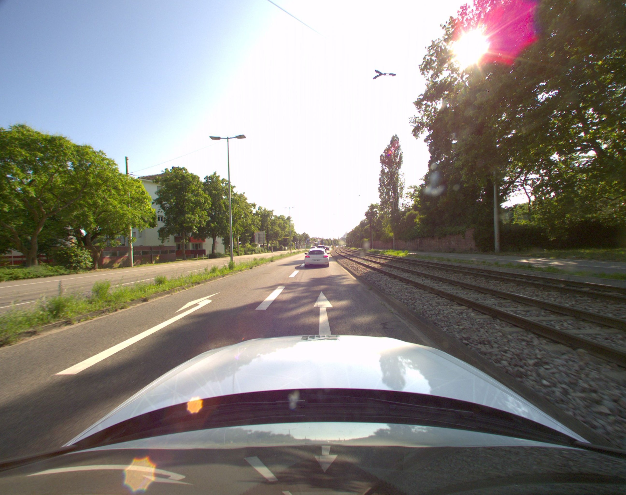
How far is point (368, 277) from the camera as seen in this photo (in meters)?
9.97

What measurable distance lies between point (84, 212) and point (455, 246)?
107 ft

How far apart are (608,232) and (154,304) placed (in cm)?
3168

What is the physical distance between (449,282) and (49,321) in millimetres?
10347

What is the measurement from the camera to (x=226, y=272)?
12748mm

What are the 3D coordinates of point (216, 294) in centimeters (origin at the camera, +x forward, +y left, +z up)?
(729, 314, -148)

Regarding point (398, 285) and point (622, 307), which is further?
point (398, 285)

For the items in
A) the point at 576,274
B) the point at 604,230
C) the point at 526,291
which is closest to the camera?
the point at 526,291

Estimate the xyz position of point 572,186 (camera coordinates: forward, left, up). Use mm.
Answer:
(14155, -15440, 3527)

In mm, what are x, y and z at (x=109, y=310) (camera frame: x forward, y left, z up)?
(5625, 4984, -1520)

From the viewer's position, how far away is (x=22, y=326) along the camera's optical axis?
4.11m

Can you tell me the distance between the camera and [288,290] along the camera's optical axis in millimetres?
7861

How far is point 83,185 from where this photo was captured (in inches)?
734

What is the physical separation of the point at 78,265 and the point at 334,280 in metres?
19.7

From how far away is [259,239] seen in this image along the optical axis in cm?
6113

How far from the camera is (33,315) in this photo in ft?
14.1

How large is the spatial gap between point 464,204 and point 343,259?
1369cm

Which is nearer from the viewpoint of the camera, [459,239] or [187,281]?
[187,281]

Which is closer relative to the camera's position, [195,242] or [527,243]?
[527,243]

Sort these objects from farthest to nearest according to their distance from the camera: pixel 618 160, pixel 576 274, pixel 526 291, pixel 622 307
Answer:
1. pixel 618 160
2. pixel 576 274
3. pixel 526 291
4. pixel 622 307

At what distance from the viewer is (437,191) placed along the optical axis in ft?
97.6

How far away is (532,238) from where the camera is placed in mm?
20191

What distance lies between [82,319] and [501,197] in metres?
30.9
